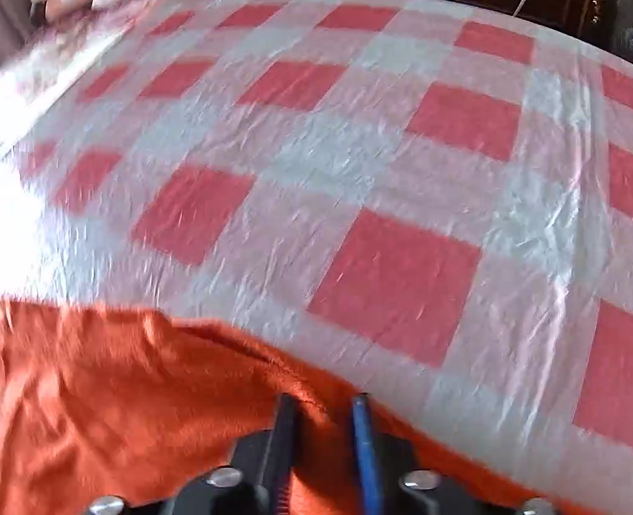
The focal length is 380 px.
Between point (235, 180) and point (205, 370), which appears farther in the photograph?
point (235, 180)

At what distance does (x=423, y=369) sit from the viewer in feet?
0.43

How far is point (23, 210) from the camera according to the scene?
9.54 inches

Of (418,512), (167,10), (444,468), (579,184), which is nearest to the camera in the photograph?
(418,512)

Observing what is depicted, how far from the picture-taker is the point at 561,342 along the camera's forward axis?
4.87 inches

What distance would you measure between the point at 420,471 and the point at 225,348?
83 millimetres

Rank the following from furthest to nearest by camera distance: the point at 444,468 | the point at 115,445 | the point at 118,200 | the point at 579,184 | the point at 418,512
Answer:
the point at 118,200
the point at 579,184
the point at 115,445
the point at 444,468
the point at 418,512

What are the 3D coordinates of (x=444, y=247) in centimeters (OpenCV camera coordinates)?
(5.3, -0.5, 15.3)

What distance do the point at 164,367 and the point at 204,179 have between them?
0.11 meters

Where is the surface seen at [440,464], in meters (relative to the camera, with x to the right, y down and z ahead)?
(0.039, 0.065, 0.104)

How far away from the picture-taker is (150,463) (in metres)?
0.12

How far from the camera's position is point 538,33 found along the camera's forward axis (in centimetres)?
23.6

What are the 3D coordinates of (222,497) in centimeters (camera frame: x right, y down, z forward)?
(-1.9, 4.6, 6.2)

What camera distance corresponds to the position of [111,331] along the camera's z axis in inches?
5.75

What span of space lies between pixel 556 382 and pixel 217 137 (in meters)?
0.21

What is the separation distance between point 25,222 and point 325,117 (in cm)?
23.2

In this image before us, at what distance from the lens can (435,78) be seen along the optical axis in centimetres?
21.3

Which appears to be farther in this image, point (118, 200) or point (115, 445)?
point (118, 200)

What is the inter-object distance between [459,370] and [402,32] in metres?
0.24

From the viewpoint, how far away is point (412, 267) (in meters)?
0.15

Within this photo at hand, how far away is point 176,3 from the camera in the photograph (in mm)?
403

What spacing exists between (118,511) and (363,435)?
0.200 ft

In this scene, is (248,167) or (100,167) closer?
(248,167)
